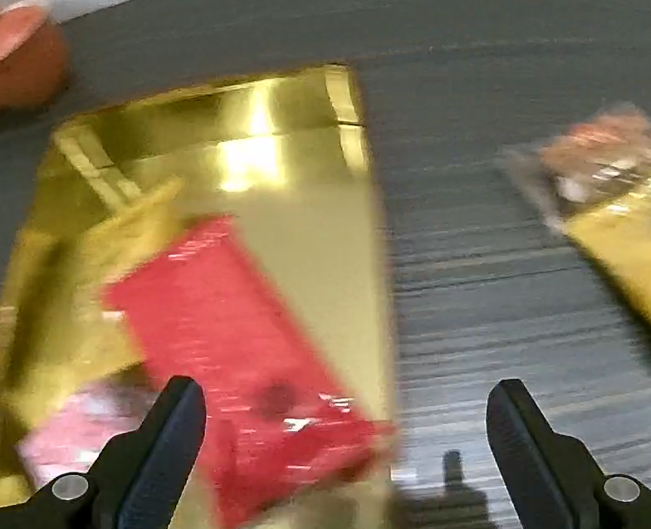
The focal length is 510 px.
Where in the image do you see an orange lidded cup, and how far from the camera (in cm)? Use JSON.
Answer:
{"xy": [16, 60], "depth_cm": 29.9}

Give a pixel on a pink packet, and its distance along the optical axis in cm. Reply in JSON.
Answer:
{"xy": [66, 435], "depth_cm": 17.4}

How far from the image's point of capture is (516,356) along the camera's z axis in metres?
0.208

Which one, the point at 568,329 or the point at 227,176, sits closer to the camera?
the point at 568,329

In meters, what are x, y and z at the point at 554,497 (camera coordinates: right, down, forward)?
(0.037, 0.039, 0.072)

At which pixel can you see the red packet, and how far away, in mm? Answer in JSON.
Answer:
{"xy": [249, 352], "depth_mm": 169}

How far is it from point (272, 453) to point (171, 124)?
0.644 feet

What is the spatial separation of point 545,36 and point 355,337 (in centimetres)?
23.9

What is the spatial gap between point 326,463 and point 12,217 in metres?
0.281

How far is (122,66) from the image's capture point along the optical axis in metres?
0.356

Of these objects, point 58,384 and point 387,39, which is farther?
point 387,39

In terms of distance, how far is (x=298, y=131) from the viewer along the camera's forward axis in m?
0.281

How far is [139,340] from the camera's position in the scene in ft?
0.583

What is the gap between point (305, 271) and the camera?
24.2 centimetres

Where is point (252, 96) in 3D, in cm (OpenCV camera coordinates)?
(-3.9, -8.7, 25.6)

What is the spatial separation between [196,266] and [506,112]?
19.3 cm

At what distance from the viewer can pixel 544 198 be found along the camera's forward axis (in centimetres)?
22.5

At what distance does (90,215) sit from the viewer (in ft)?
0.925

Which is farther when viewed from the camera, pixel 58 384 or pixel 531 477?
pixel 58 384

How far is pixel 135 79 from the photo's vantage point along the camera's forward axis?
0.343 metres
